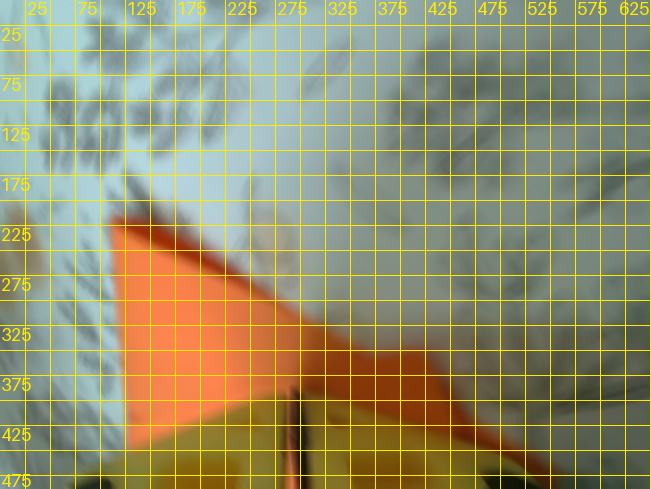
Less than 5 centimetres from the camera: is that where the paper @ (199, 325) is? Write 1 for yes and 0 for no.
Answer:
0
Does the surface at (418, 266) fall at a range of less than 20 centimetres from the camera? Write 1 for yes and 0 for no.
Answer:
1
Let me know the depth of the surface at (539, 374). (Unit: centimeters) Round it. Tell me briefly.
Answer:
7 centimetres from the camera.
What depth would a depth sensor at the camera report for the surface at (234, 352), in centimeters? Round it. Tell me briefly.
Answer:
Somewhere near 10 centimetres.
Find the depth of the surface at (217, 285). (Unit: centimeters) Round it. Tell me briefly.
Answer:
It's about 10 centimetres away.
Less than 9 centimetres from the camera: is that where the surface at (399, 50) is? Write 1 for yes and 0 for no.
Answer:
1
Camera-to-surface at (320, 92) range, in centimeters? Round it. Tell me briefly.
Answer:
Looks like 7 centimetres.
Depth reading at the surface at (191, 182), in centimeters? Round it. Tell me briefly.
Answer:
Roughly 10 centimetres from the viewpoint.
